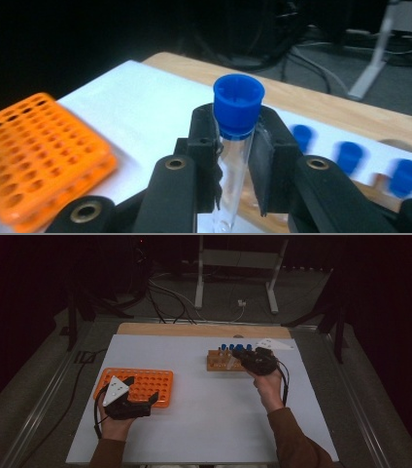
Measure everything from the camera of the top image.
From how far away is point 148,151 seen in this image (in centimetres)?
35.7

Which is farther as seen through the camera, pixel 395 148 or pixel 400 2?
pixel 400 2

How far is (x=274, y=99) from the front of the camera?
0.439 metres

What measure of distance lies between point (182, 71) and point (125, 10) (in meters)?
0.950

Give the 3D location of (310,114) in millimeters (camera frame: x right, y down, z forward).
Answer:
(166, -4, 396)

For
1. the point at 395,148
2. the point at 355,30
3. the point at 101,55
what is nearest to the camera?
the point at 395,148

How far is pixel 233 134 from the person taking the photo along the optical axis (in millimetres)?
72

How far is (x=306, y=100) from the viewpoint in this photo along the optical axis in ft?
1.391

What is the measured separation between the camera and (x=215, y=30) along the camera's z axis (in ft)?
5.091

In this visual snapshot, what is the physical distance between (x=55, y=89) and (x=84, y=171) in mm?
916

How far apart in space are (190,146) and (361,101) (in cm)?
147.4

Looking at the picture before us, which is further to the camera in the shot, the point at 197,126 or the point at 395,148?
the point at 395,148

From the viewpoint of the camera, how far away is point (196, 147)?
0.072m

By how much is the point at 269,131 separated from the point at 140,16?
150.0 cm

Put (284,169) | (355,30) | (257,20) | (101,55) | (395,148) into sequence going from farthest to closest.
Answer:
(355,30) > (257,20) > (101,55) > (395,148) > (284,169)

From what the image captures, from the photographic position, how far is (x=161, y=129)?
0.392 m

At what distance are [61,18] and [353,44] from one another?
1837 millimetres

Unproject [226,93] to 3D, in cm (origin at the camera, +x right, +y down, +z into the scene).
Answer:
(0.6, -0.6, 7.0)

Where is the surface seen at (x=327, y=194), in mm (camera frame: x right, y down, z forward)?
(28, 18, 57)

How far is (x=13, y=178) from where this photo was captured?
11.26 inches

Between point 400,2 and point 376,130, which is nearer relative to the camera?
point 376,130

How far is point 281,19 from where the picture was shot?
1.602 meters

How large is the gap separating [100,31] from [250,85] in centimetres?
129.7
